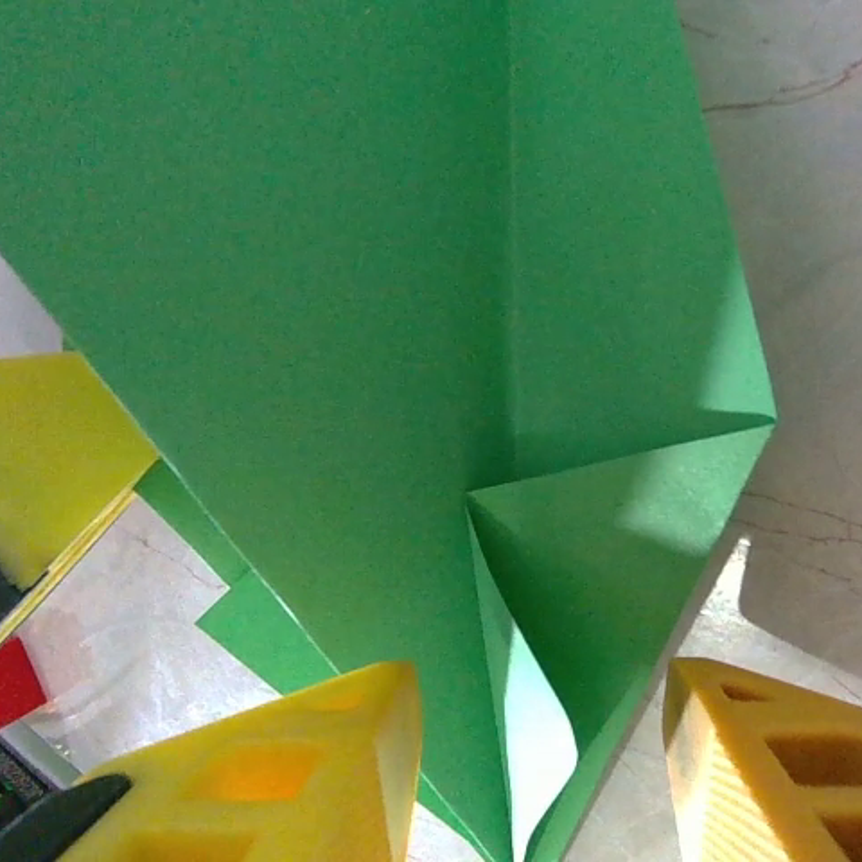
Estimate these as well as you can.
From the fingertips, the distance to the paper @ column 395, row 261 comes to 59 millimetres.
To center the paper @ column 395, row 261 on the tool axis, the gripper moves 17 millimetres to the left and 54 millimetres up.
